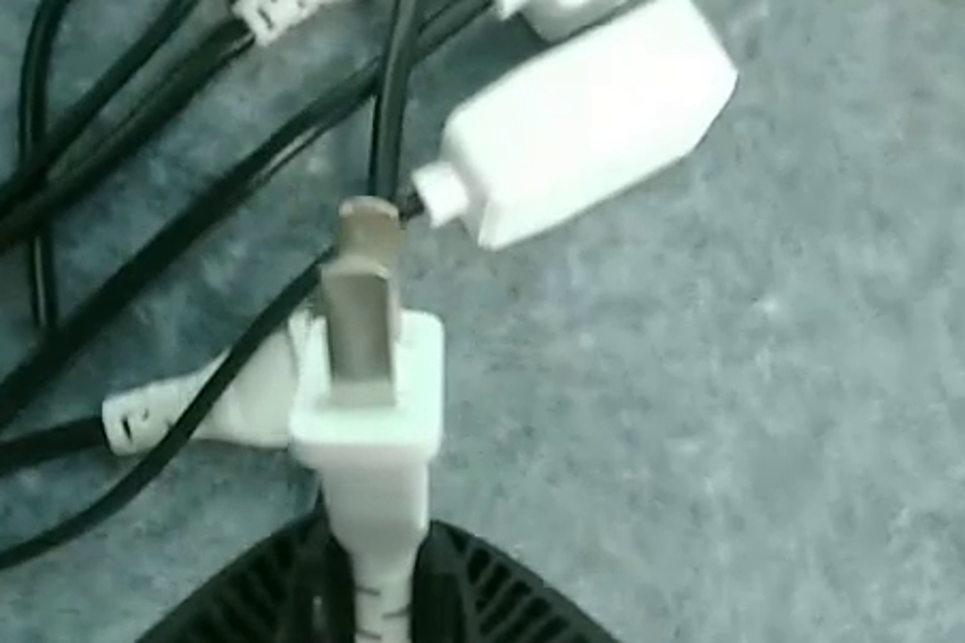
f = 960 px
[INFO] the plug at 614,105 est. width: 2.7 centimeters
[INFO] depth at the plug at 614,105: 15.6 centimeters
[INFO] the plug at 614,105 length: 5.6 centimeters
